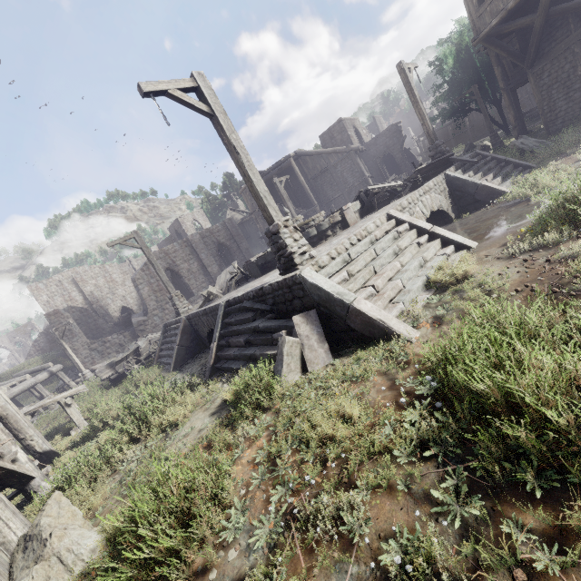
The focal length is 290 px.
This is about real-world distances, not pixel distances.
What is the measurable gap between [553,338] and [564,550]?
2290 mm

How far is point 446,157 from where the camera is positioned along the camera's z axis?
11.9 metres

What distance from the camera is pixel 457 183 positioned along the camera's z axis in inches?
402

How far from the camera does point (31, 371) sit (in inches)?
830

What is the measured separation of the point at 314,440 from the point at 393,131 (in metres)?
42.8

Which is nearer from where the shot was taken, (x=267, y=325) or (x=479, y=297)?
(x=479, y=297)

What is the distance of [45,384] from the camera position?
1145 inches

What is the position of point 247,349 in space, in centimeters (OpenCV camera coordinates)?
(-103, 142, 695)

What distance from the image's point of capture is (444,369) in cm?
359

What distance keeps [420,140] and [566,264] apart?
5280cm

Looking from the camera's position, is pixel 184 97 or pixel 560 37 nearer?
pixel 184 97

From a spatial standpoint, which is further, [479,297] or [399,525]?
[479,297]

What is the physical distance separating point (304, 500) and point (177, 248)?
31.3 metres

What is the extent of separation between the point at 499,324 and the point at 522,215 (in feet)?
17.0

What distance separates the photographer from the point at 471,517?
205cm

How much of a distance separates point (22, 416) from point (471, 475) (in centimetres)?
1071

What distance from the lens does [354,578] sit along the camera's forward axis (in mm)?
2064

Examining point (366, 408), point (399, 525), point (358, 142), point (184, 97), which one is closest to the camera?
point (399, 525)

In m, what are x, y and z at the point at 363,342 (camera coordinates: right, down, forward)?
(1.31, 0.93, 5.20)

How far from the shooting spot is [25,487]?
6.16 meters

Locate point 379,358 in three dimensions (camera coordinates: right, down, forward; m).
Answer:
(1.39, 1.05, 4.52)

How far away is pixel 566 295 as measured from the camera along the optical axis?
381 centimetres

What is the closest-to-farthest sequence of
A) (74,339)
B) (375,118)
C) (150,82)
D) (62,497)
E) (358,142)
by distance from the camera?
(62,497)
(150,82)
(74,339)
(358,142)
(375,118)
